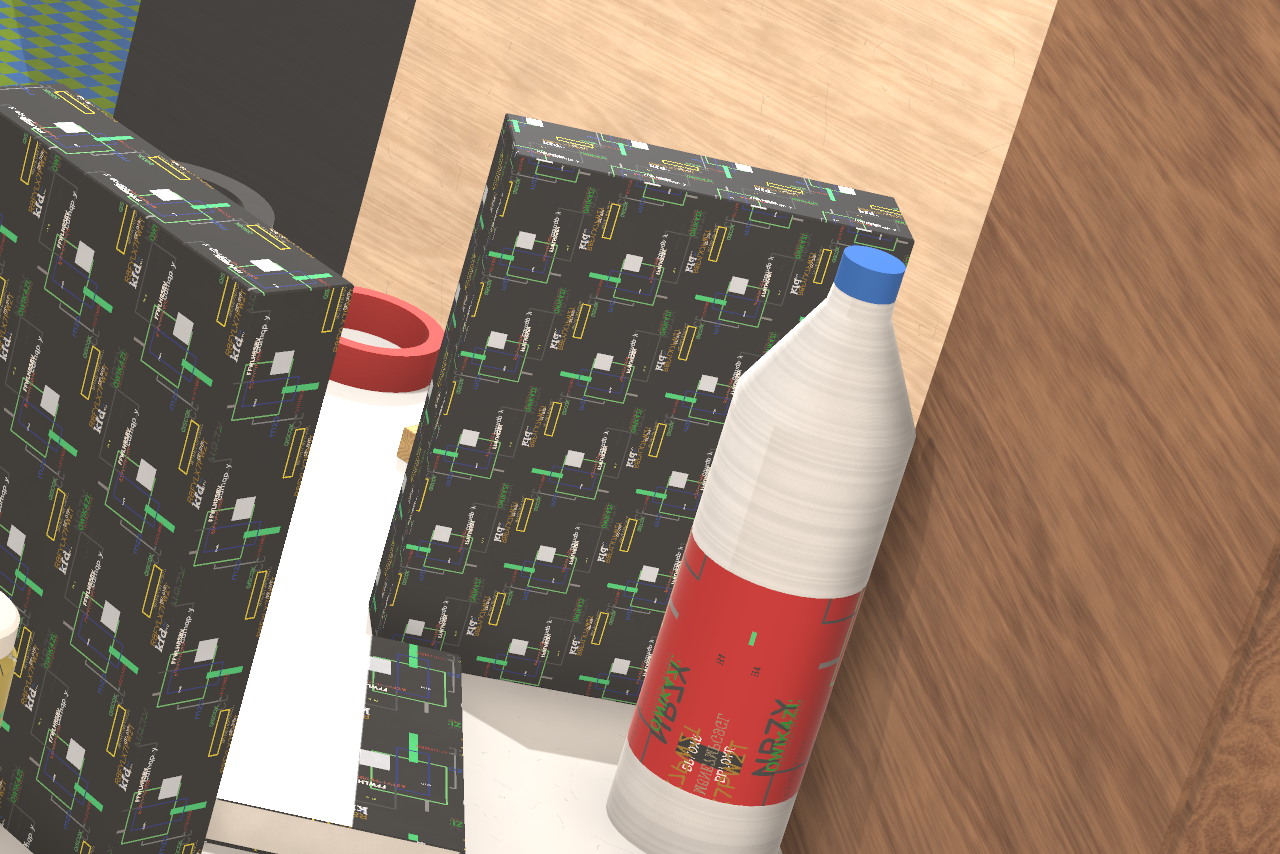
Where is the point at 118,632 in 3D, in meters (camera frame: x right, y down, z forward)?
(-0.225, 0.089, 1.788)

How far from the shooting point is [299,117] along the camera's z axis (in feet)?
13.44

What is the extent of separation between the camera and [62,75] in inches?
191.76

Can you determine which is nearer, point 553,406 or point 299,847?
point 299,847

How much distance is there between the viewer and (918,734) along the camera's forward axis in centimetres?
188.3

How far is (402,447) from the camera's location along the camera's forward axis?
2337mm

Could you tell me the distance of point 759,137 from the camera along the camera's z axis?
8.972 ft

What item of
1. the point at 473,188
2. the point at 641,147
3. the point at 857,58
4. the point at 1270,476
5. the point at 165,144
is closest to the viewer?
the point at 1270,476

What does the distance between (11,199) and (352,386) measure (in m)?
0.62

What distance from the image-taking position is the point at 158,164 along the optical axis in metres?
1.80

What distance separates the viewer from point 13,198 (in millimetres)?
1808

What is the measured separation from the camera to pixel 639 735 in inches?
78.75

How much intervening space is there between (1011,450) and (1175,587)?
0.703 ft

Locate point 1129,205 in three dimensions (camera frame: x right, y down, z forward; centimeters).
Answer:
(20.7, -9.4, 174.8)

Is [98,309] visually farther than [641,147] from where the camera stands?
No

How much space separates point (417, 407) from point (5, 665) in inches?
27.79

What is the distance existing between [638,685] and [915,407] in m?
0.60
